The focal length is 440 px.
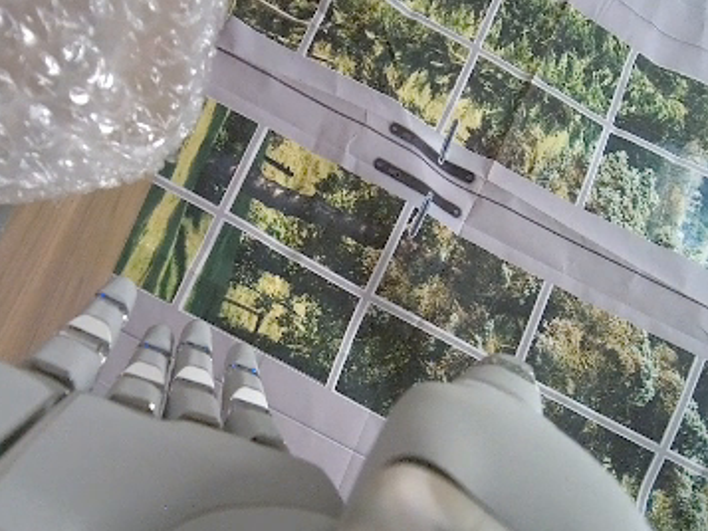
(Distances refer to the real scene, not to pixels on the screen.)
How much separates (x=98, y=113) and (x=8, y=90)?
0.023 metres

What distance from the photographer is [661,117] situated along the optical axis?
0.687 m

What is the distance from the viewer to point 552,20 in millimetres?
674

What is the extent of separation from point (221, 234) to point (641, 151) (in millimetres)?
551

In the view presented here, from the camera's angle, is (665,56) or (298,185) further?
(665,56)

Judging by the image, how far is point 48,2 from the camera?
0.314 ft

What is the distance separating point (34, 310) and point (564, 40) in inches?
27.47

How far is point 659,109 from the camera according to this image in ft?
2.263

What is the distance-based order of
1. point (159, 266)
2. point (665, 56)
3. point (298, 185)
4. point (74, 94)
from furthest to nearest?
point (665, 56) → point (298, 185) → point (159, 266) → point (74, 94)

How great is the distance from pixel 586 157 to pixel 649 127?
100 mm

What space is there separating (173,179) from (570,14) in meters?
0.561

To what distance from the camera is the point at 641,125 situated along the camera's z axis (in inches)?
26.66

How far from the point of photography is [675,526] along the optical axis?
0.581m

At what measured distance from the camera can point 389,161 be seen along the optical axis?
22.54 inches

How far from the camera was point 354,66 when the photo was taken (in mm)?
587

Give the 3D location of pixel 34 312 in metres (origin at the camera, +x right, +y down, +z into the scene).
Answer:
(-0.238, 0.031, 0.289)

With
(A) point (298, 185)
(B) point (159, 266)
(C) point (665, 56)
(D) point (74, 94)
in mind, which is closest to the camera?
(D) point (74, 94)

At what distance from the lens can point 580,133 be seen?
651 mm

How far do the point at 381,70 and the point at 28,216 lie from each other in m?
0.463

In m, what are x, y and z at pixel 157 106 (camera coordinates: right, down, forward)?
(-0.061, -0.045, 0.132)

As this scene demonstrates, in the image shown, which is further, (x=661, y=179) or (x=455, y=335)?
(x=661, y=179)

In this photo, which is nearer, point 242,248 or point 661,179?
point 242,248

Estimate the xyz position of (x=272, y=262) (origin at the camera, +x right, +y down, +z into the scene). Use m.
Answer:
(-0.099, -0.002, 0.518)
